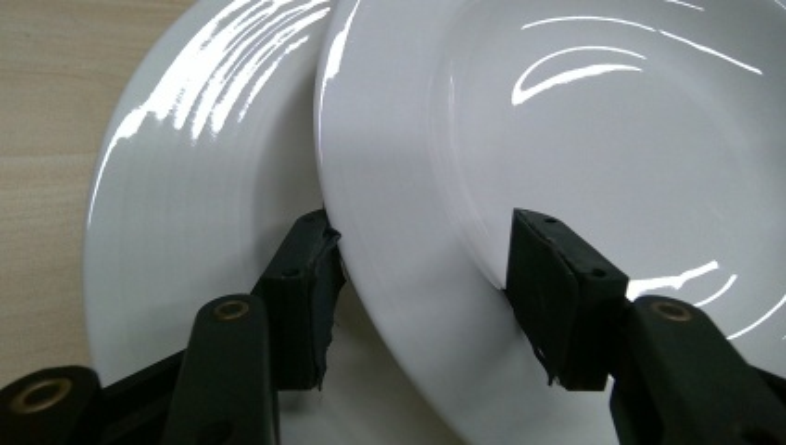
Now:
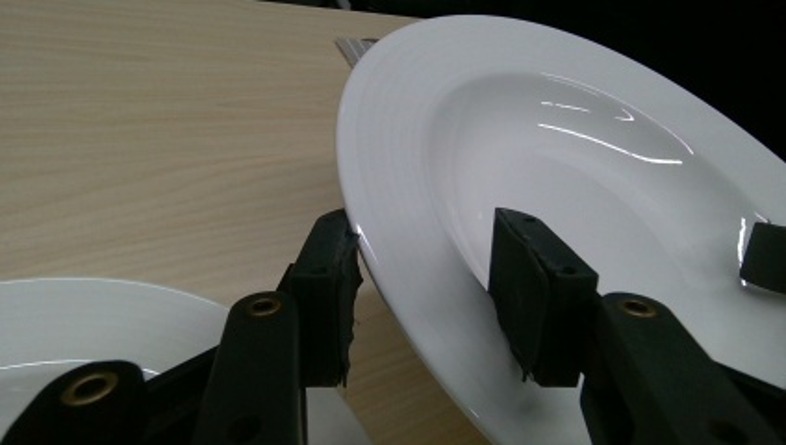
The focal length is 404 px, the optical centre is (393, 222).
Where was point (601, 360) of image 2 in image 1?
on the gripper
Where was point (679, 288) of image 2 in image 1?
out of view
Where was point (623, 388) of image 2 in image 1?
on the gripper
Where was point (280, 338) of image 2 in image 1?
on the gripper
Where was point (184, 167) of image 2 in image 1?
out of view
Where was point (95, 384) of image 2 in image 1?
on the gripper
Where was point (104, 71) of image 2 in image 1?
out of view
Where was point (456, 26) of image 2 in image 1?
out of view
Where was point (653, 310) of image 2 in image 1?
on the gripper
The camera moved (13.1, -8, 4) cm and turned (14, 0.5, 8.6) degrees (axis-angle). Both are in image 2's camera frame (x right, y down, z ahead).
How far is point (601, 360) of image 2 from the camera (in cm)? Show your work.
Match in image 1: it moves with the camera, so can't triangulate
Estimated depth ≈ 6.9 cm
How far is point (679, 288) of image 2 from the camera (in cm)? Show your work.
Match in image 1: out of view, so can't triangulate
Estimated depth ≈ 16.8 cm
